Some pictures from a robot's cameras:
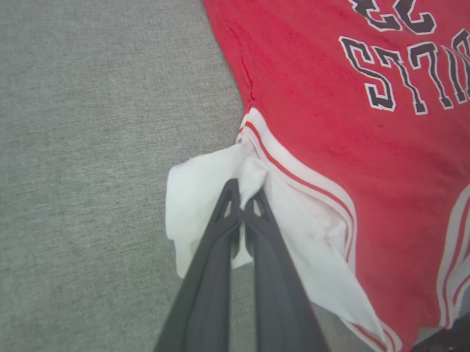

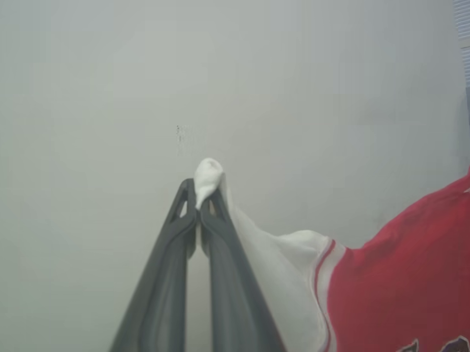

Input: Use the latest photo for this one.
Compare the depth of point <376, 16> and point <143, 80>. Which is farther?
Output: Point <376, 16>.
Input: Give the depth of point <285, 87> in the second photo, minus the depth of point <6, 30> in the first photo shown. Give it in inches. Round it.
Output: 15 in.
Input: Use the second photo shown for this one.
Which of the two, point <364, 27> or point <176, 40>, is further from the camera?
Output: Point <364, 27>.
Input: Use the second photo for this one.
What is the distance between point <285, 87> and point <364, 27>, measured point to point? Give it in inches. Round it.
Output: 10 in.
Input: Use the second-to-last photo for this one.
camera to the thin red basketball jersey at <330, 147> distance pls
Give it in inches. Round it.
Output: 6 in.
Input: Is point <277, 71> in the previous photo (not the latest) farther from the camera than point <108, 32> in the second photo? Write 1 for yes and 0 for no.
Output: 0
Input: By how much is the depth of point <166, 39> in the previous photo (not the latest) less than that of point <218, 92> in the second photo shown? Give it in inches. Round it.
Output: 13 in.
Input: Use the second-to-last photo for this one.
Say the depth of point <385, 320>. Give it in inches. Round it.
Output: 5 in.
